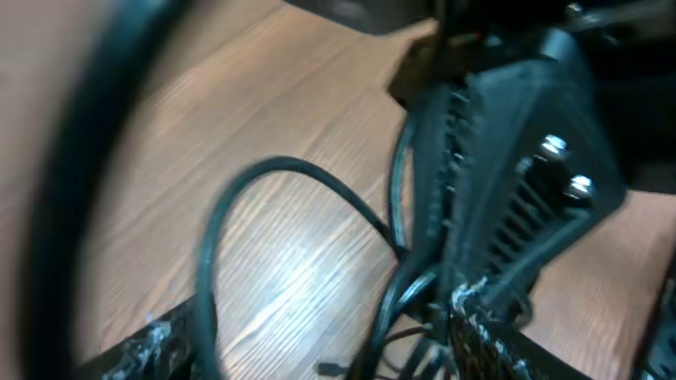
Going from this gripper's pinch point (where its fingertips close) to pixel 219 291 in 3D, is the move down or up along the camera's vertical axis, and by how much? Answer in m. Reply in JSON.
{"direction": "down", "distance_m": 0.088}

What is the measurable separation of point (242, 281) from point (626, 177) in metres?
0.391

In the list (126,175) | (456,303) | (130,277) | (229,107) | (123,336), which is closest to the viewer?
(456,303)

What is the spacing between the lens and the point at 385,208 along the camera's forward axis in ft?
1.539

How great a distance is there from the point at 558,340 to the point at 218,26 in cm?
67.0

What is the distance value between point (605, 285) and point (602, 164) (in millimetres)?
440

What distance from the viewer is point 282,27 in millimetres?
630

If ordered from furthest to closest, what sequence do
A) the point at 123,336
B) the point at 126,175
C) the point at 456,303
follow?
the point at 126,175
the point at 123,336
the point at 456,303

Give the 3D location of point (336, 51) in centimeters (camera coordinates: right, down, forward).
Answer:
(-0.5, -24.7, 60.7)

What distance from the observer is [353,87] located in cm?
57.0

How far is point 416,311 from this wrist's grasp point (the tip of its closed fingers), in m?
0.028

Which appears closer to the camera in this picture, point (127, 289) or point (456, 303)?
point (456, 303)

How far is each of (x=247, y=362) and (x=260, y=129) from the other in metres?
0.319

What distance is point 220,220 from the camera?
0.448m

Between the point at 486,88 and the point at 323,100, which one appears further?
the point at 323,100

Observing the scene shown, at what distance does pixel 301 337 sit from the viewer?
39.1 cm

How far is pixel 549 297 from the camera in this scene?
422 millimetres

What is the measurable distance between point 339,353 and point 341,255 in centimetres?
11.3

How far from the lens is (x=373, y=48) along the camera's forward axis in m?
0.615

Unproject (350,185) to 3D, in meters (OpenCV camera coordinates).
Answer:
(0.015, -0.007, 0.484)

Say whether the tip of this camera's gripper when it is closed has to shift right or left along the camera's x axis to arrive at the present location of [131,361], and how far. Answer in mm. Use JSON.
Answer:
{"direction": "left", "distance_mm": 35}

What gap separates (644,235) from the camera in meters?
0.465

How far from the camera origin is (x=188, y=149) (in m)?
0.501

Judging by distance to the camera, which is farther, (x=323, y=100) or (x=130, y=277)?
(x=323, y=100)

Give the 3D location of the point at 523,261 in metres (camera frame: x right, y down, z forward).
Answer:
(0.059, 0.023, 0.108)

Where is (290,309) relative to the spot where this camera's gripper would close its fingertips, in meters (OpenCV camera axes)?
(-0.056, 0.107, 0.309)

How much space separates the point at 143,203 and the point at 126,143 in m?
0.109
